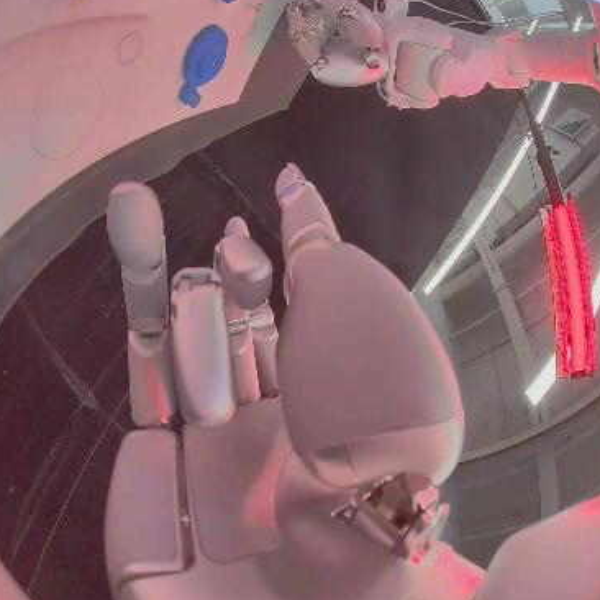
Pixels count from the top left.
depth from camera for pixel x=243, y=51
Answer: Pixel x=243, y=51 sits about 22.7 centimeters away.
camera to pixel x=212, y=223 distance pls
Answer: I'd estimate 75.1 centimeters.
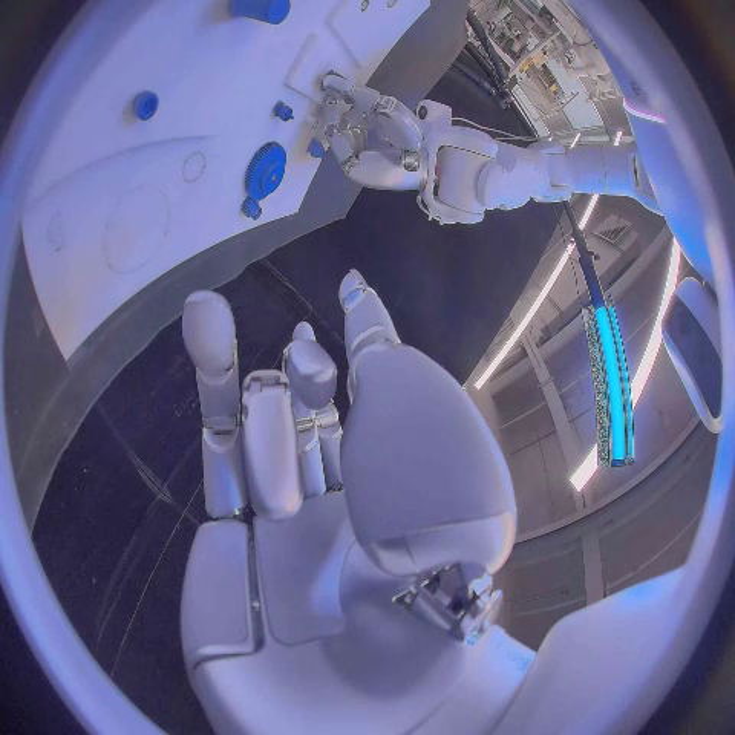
depth from camera for pixel x=539, y=380
Answer: Pixel x=539, y=380 sits about 193.1 centimeters away.
camera to pixel x=476, y=288 distance pls
Answer: I'd estimate 107.1 centimeters.
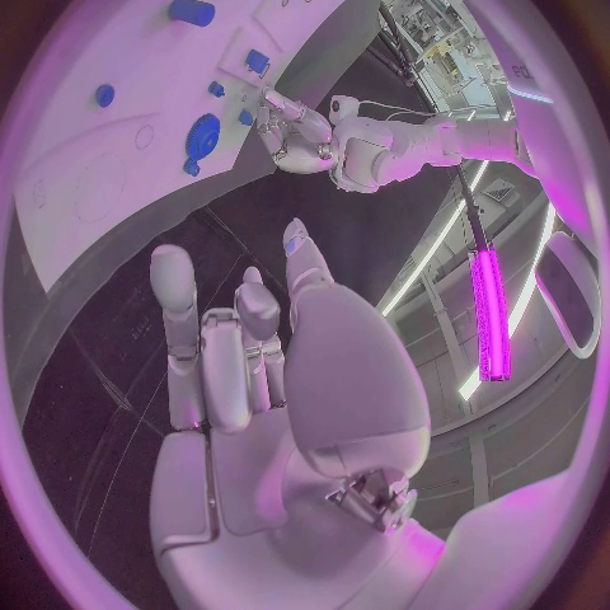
depth from camera for pixel x=202, y=238
Answer: Pixel x=202, y=238 sits about 70.4 centimeters away.
camera to pixel x=176, y=156 distance pls
Answer: I'd estimate 16.6 centimeters.
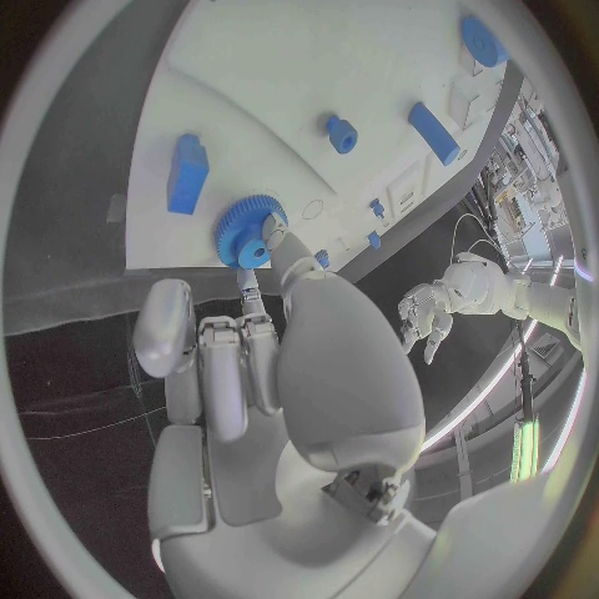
depth from camera for pixel x=266, y=214
Answer: Pixel x=266, y=214 sits about 11.3 centimeters away.
camera to pixel x=172, y=255 distance pls
Answer: I'd estimate 11.0 centimeters.
